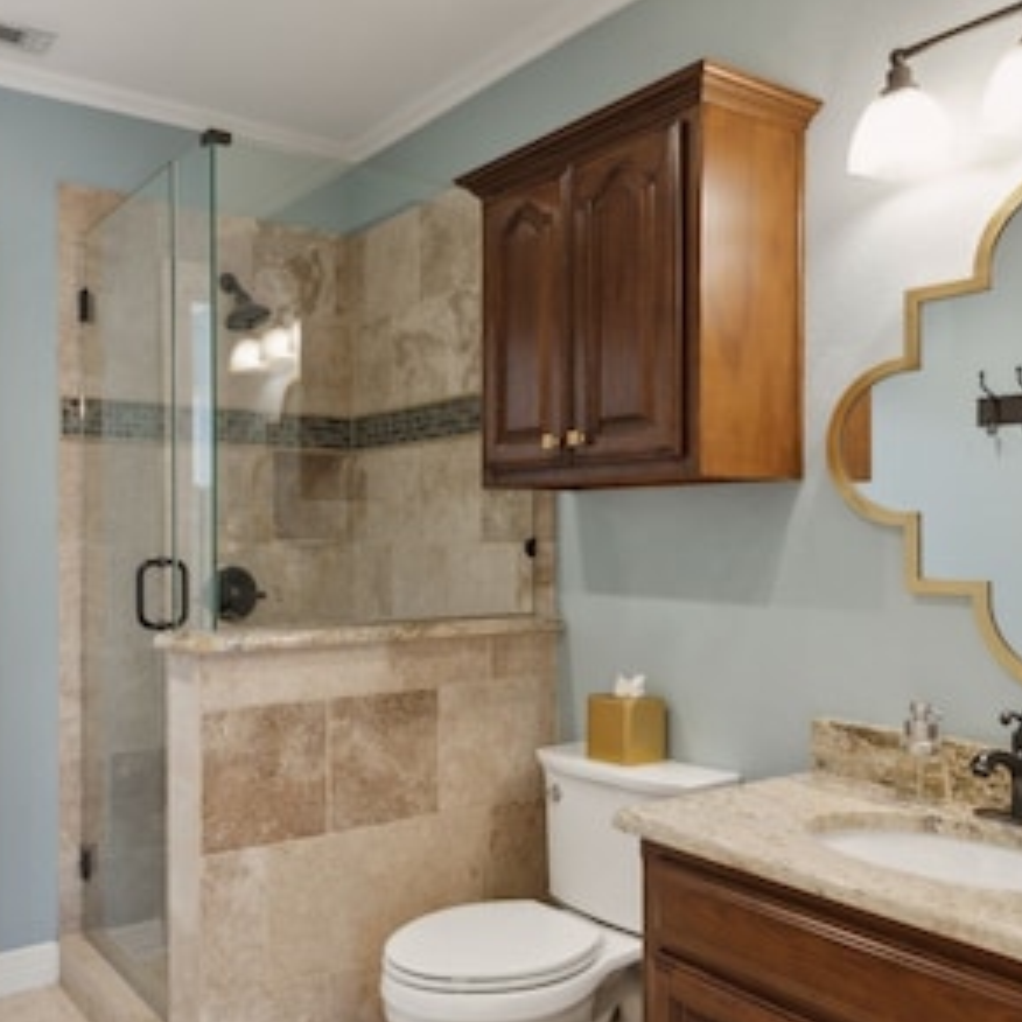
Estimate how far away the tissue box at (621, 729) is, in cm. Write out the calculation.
Edge pixels: (585, 729), (669, 729)
True size ~ 20.0 cm
Size in pixels = 669 - 585 = 84 px
Focal length ~ 1040 px
Distance = focal length * true size / size in pixels = 1040 * 20.0 / 84 = 247.6 cm
